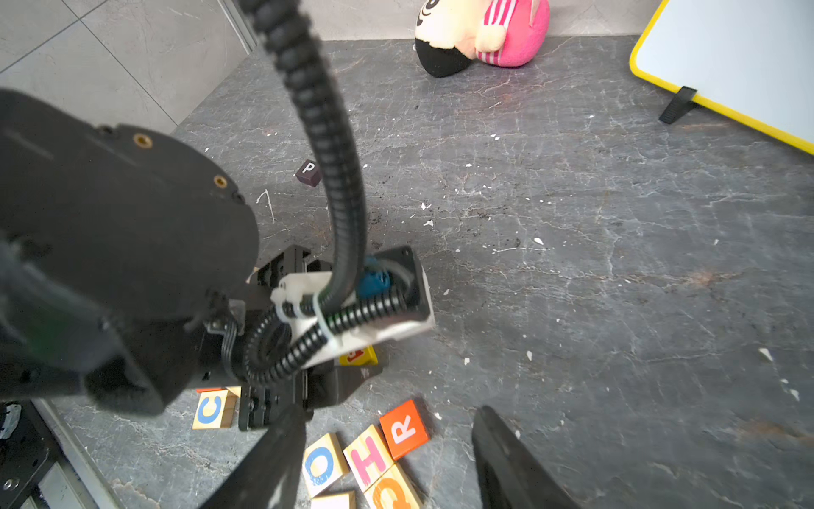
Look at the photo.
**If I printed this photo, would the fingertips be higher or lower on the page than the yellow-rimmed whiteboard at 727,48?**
lower

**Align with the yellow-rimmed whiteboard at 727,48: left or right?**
right

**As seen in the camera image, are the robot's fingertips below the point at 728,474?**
no

